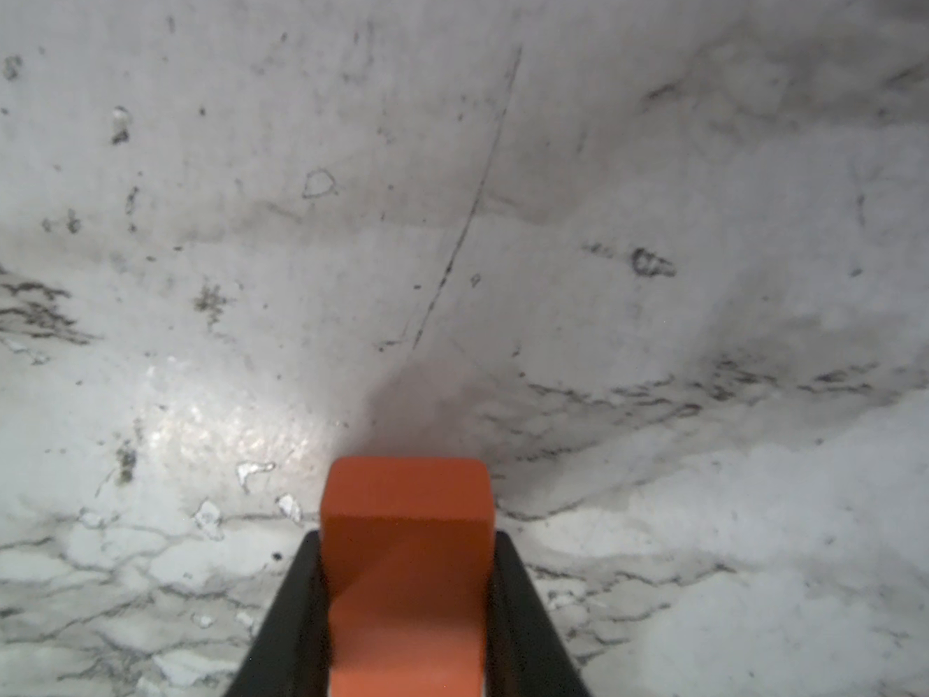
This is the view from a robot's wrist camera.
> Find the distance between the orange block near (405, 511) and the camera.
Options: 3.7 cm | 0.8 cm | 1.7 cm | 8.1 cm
8.1 cm
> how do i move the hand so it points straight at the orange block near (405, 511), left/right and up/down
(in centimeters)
0.0 cm to the left / 1.9 cm up
